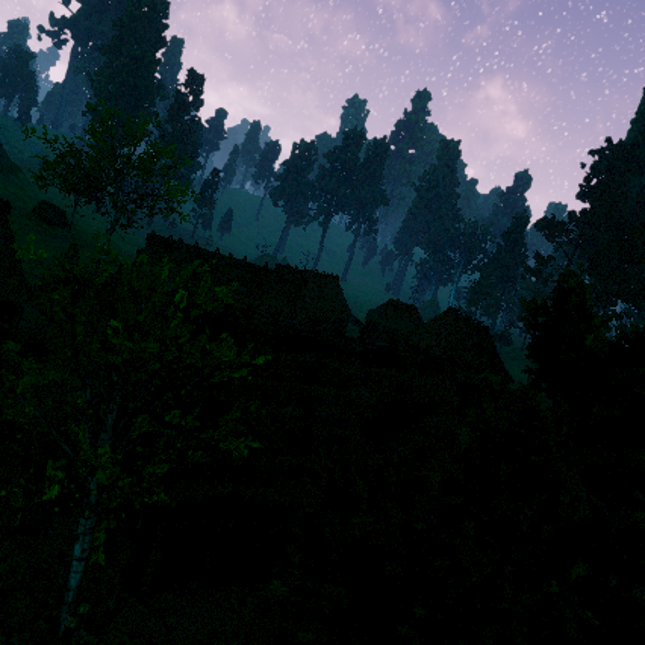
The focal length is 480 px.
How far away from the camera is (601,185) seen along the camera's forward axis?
6716 cm

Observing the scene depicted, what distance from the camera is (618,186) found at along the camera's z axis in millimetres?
67360

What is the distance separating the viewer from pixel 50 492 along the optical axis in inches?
351

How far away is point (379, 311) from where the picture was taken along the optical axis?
63455 millimetres

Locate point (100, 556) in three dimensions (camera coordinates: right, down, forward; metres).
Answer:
(-3.77, 3.97, 9.44)

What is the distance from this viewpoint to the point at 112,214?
1758 inches

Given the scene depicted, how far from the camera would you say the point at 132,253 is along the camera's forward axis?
2837 inches

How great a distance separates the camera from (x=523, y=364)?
74.9m

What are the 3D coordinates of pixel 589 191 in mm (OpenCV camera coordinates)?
(41110, -20221, 68442)

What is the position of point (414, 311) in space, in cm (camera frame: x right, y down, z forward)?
(1243, -184, 6341)

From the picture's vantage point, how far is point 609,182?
6549cm

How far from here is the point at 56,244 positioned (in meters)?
58.5
